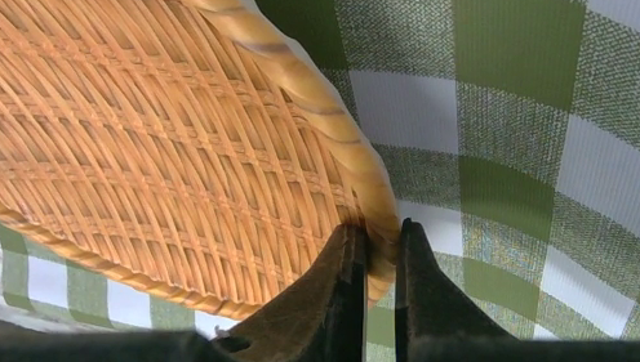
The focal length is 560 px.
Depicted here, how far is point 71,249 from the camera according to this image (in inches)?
8.54

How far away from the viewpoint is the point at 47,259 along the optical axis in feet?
0.995

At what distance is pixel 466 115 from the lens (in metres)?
0.123

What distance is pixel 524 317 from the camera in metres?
0.175

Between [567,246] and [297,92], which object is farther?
[567,246]

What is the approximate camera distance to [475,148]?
130 millimetres

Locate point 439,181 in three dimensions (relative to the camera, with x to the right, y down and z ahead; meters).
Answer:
(0.032, 0.000, 0.146)

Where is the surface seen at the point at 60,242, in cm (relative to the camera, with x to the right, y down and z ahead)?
(-9.2, 2.2, 21.7)

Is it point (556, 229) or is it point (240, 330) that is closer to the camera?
point (240, 330)

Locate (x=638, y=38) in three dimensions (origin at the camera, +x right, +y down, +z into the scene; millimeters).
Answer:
(50, -22, 80)

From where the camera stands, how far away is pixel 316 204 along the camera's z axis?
0.494 feet

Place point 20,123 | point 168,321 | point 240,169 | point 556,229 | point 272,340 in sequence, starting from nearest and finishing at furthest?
point 272,340, point 556,229, point 240,169, point 20,123, point 168,321

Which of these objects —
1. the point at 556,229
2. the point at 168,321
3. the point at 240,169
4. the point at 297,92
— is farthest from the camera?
the point at 168,321

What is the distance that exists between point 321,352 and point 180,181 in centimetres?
11.4

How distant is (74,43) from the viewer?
0.487ft

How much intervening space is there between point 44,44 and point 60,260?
0.174 metres

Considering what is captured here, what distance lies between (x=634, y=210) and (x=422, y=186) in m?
0.058

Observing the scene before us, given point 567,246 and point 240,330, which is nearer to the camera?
point 240,330

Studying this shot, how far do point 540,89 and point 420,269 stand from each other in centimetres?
4.2

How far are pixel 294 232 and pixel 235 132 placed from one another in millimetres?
34

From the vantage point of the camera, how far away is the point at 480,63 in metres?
0.109

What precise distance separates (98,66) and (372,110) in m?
0.071

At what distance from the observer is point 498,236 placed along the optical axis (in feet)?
0.495
